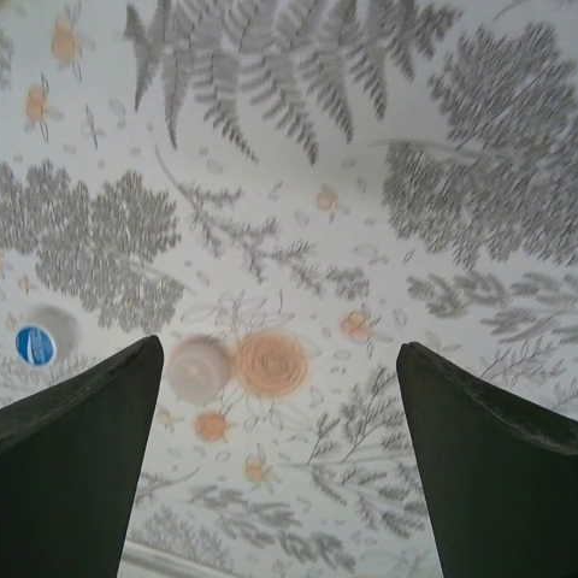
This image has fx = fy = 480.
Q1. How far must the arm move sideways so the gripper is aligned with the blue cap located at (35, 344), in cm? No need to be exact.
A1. left by 14 centimetres

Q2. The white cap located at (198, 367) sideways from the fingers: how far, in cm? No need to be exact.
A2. left by 5 centimetres

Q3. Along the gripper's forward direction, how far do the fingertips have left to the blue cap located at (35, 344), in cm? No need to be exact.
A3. 7 centimetres

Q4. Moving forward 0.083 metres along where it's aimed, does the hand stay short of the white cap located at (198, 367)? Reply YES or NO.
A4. NO

